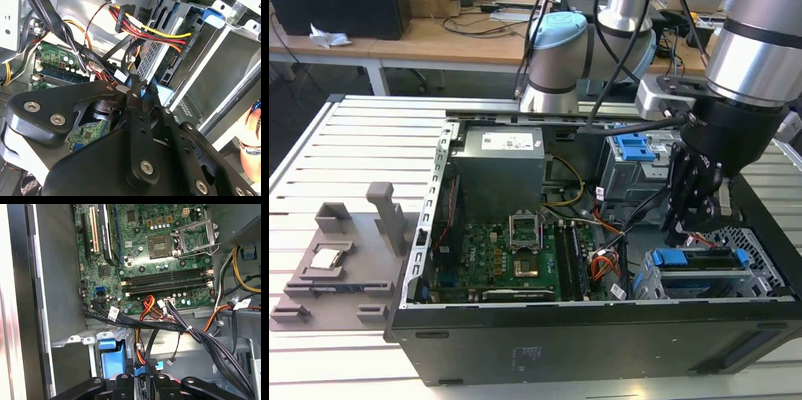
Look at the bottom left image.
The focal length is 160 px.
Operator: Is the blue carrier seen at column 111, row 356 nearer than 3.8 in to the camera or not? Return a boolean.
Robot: False
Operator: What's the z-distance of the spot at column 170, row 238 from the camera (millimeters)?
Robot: That's 297 mm.
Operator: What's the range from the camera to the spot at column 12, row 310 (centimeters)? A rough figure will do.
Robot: I'd say 35 cm.
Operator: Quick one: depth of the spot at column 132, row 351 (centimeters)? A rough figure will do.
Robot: 20 cm from the camera.
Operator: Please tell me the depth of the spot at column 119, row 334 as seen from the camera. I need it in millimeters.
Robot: Looks like 181 mm.
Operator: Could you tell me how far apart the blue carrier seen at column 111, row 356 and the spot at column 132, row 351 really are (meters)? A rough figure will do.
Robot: The distance is about 0.04 m.
